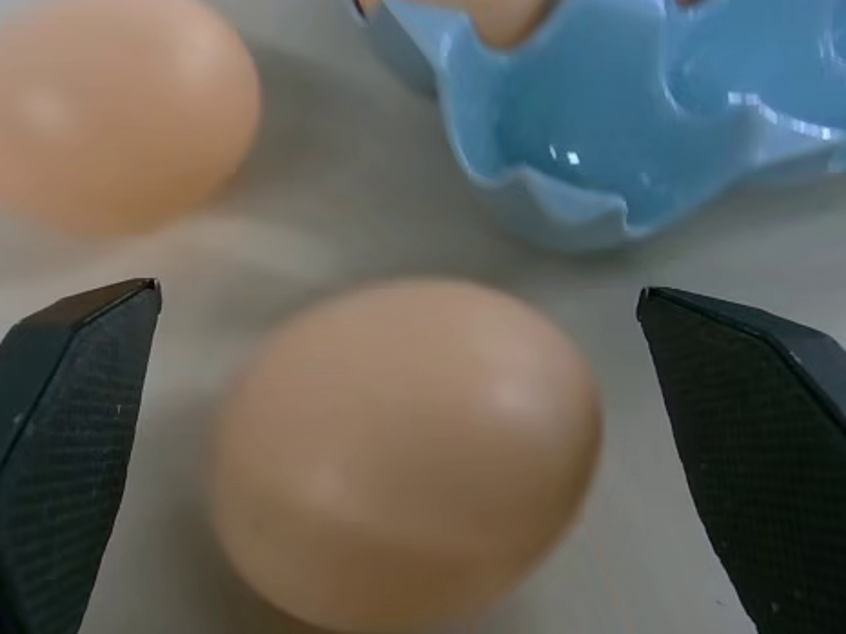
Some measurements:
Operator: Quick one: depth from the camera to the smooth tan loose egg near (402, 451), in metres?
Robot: 0.079 m
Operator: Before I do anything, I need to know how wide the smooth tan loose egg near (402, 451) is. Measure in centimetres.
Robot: 4.8 cm
